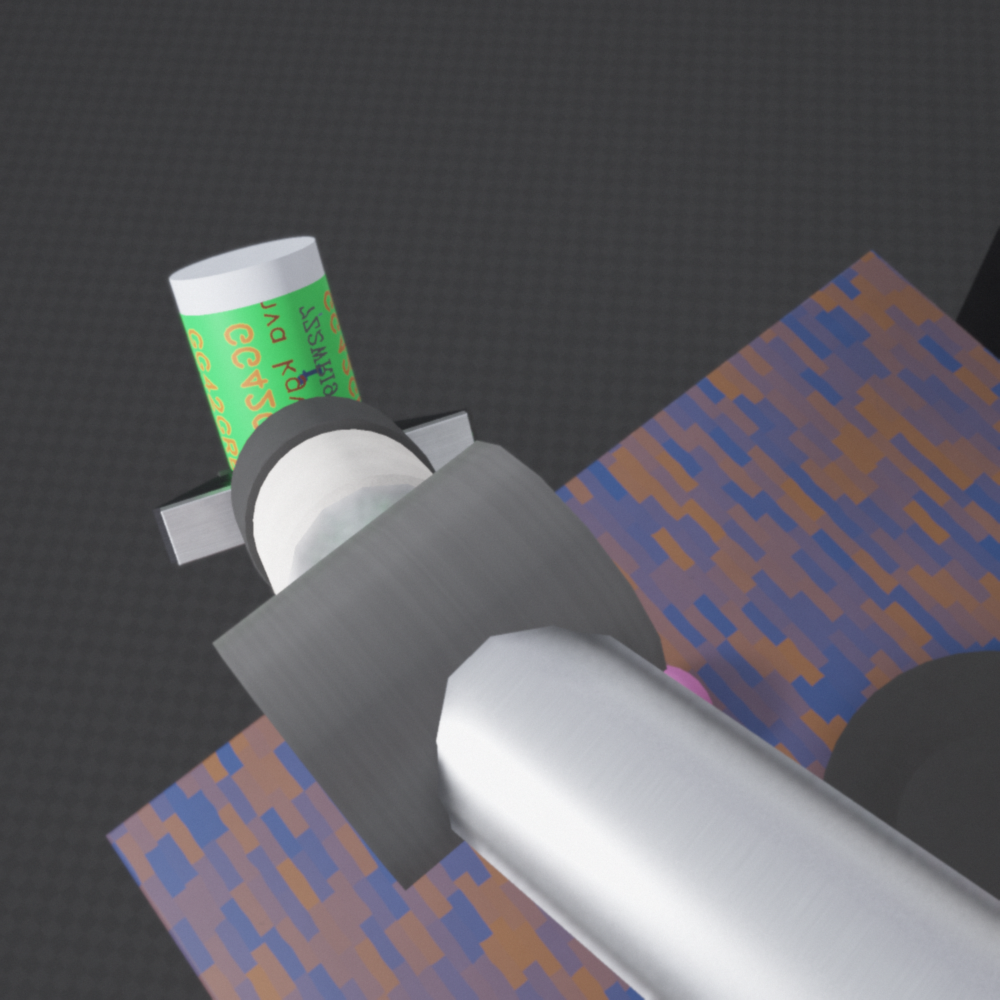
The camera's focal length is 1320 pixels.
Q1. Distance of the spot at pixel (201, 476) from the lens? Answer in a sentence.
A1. I'd say 5.4 feet.

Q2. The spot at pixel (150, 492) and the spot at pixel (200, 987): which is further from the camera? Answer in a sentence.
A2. That would be the spot at pixel (150, 492).

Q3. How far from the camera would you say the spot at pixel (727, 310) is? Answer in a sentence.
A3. That's 5.5 feet.

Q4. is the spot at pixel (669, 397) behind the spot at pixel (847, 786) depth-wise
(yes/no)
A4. yes

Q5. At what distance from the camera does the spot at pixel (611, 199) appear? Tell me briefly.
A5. About 5.8 feet from the camera.

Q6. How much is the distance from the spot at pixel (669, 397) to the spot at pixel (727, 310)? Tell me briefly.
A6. 0.5 feet or so.

